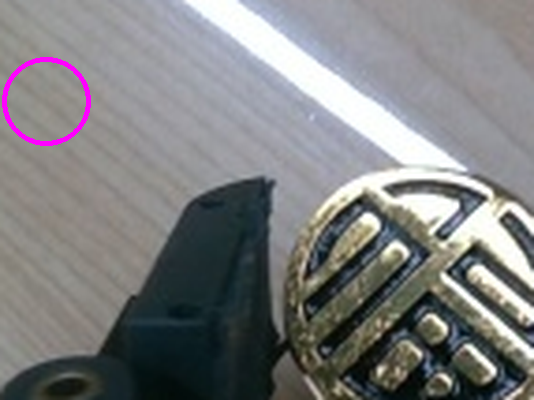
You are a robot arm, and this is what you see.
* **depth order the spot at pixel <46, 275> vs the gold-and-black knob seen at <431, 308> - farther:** spot at pixel <46, 275>
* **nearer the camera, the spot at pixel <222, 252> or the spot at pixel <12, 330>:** spot at pixel <222, 252>
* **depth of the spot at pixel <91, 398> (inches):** 2.6
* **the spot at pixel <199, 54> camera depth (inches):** 5.6
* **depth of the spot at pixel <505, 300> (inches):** 3.5
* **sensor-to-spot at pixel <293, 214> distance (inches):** 5.1
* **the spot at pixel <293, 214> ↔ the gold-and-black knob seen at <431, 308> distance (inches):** 1.7
